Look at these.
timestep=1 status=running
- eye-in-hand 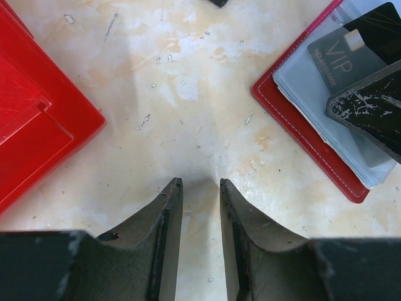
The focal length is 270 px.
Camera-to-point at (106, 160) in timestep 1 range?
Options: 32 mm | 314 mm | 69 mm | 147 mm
147 mm
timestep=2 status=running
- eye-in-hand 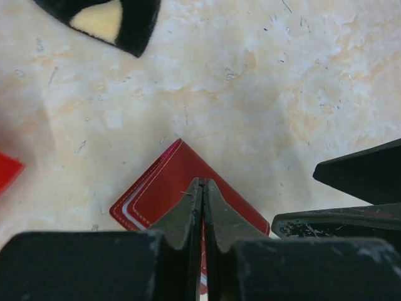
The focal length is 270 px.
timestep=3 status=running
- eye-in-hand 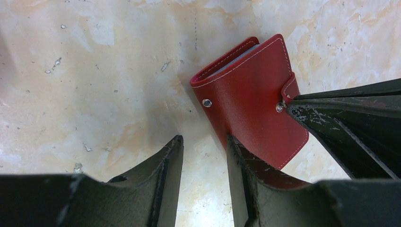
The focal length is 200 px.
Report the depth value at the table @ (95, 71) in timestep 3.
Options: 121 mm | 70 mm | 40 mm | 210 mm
121 mm
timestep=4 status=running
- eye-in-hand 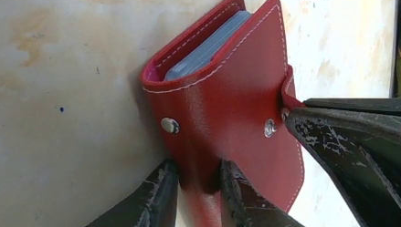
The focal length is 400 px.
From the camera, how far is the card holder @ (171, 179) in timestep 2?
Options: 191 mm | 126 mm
191 mm
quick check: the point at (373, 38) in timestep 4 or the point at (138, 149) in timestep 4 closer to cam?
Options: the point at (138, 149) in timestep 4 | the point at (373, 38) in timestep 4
the point at (138, 149) in timestep 4
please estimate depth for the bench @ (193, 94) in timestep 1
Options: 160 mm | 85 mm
160 mm
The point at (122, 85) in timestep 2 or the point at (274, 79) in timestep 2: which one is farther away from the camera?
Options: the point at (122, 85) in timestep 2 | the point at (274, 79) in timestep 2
the point at (274, 79) in timestep 2
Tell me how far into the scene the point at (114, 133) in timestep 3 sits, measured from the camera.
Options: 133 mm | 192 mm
133 mm
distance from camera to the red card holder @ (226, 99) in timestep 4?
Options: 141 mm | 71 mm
141 mm
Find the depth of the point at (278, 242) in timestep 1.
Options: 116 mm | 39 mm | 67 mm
67 mm
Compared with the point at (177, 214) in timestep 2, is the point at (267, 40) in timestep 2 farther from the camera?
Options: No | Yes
Yes
